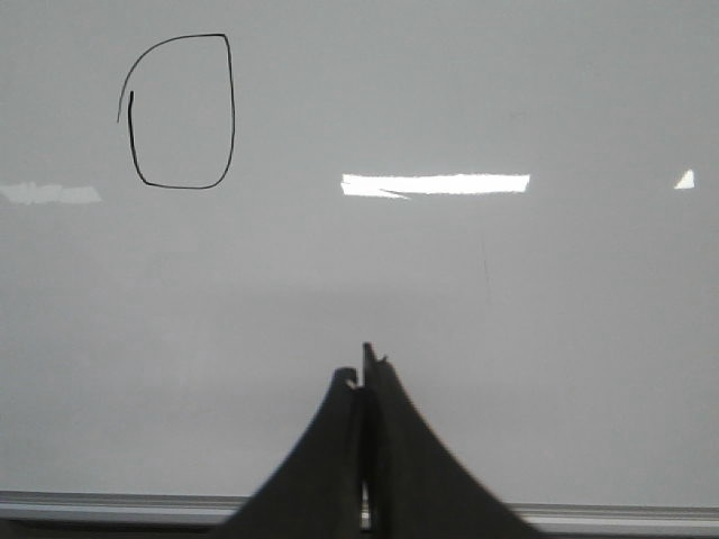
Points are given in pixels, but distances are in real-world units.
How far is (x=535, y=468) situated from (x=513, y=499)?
0.078ft

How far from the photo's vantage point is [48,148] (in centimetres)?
36.6

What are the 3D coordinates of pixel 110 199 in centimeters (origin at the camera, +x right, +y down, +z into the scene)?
(-16.0, -3.7, 36.3)

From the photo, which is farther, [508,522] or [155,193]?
[155,193]

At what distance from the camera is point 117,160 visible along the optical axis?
36.3 cm

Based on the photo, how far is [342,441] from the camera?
8.3 centimetres

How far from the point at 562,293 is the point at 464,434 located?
106mm

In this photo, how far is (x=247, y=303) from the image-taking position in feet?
1.171

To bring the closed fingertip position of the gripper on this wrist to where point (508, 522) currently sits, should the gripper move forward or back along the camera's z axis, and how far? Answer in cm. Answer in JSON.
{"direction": "back", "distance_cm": 5.4}

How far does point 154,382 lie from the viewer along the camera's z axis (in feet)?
1.196

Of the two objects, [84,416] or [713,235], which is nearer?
[713,235]

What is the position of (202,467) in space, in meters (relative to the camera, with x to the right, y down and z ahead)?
(-0.101, 0.140, 0.370)

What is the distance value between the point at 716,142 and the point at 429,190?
17.3 centimetres

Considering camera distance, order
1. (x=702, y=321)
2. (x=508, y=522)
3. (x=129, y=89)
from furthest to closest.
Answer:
(x=129, y=89) > (x=702, y=321) > (x=508, y=522)

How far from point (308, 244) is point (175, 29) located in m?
0.163

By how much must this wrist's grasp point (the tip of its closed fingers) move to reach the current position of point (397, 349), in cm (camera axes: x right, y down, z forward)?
(2.3, 2.7, 23.2)

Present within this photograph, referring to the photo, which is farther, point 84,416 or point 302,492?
point 84,416

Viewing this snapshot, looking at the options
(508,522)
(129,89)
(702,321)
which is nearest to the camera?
(508,522)

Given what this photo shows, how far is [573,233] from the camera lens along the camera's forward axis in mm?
342

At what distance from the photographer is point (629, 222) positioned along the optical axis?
0.339 meters

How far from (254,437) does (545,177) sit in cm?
24.7

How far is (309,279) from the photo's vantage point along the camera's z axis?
354 millimetres

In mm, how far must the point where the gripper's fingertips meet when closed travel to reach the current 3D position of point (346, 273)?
236

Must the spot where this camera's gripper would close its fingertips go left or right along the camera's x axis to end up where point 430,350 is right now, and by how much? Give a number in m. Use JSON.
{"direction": "right", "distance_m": 0.044}

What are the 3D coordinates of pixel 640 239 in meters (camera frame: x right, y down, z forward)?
(0.173, -0.010, 0.339)

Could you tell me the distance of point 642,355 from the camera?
33.9cm

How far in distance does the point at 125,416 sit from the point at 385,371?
1.027 feet
